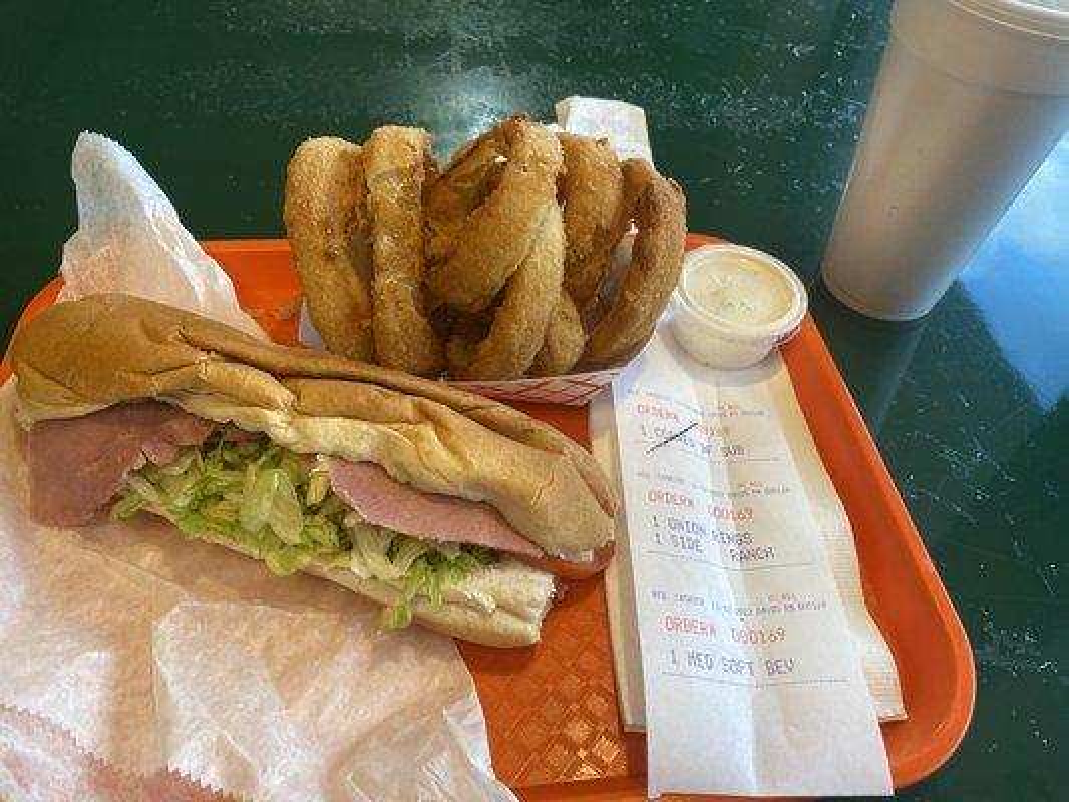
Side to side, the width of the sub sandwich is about 9cm.
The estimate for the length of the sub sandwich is 25cm.
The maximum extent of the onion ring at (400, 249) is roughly 11cm.
